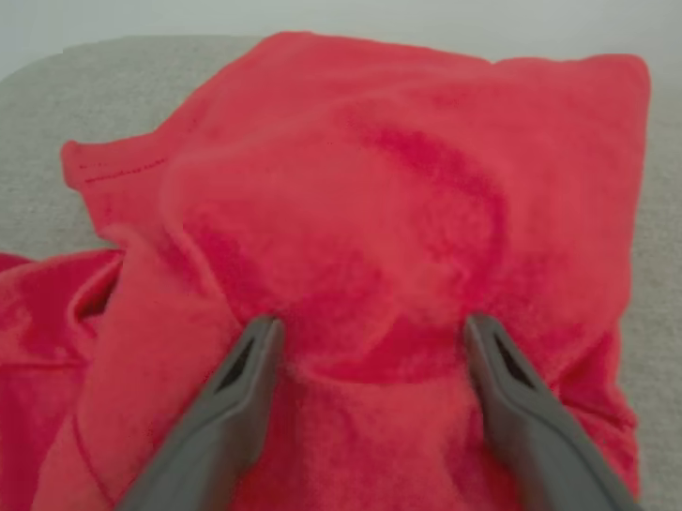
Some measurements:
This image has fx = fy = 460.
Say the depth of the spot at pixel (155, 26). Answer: 46.8 cm
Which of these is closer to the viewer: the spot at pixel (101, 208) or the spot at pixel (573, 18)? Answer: the spot at pixel (101, 208)
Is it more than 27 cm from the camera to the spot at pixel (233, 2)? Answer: yes
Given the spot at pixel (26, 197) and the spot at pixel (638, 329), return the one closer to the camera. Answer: the spot at pixel (638, 329)
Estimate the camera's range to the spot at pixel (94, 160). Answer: 16.0 cm
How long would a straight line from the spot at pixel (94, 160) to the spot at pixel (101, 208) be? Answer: 2.7 cm
